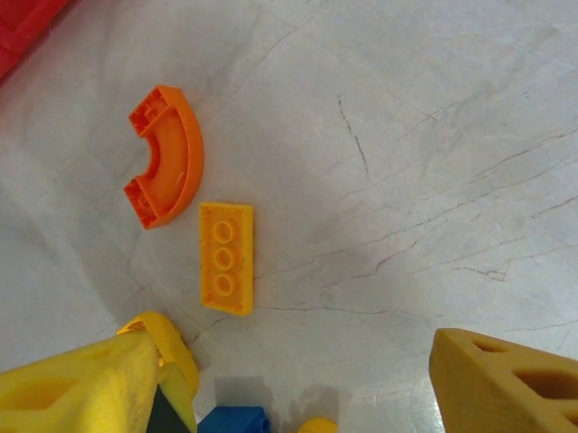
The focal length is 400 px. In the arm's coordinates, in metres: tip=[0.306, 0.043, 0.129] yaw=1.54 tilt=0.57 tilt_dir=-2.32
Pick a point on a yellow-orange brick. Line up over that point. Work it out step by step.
Yellow-orange brick: at (226, 257)
Going straight down, the gripper lands at: (394, 252)
Error right in the picture ≈ -0.096 m
Error up in the picture ≈ -0.010 m
Picture right, in the arm's axes = (cos(yaw), sin(yaw)) = (cos(1.54), sin(1.54)) = (0.031, 1.000)
Picture up, in the arm's axes = (-sin(yaw), cos(yaw)) = (-1.000, 0.031)
Move = error right × picture right + error up × picture up = -0.096 × (0.031, 1.000) + (-0.010) × (-1.000, 0.031) = (0.007, -0.096) m
Target = tip + move = (0.306, 0.043) + (0.007, -0.096) = (0.313, -0.053) m
Length of the move = √(0.007² + (-0.096)²) = 0.096 m
Lined up already (within 0.02 m)? 0.096 ≥ 0.02, so no
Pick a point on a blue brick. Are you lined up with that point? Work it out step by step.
Blue brick: at (232, 427)
Going straight down, the gripper lands at: (394, 252)
Error right in the picture ≈ -0.089 m
Error up in the picture ≈ -0.111 m
Picture right, in the arm's axes = (cos(yaw), sin(yaw)) = (cos(1.54), sin(1.54)) = (0.031, 1.000)
Picture up, in the arm's axes = (-sin(yaw), cos(yaw)) = (-1.000, 0.031)
Move = error right × picture right + error up × picture up = -0.089 × (0.031, 1.000) + (-0.111) × (-1.000, 0.031) = (0.108, -0.092) m
Target = tip + move = (0.306, 0.043) + (0.108, -0.092) = (0.414, -0.049) m
Length of the move = √(0.108² + (-0.092)²) = 0.142 m
Lined up (within 0.02 m)? 0.142 ≥ 0.02, so no
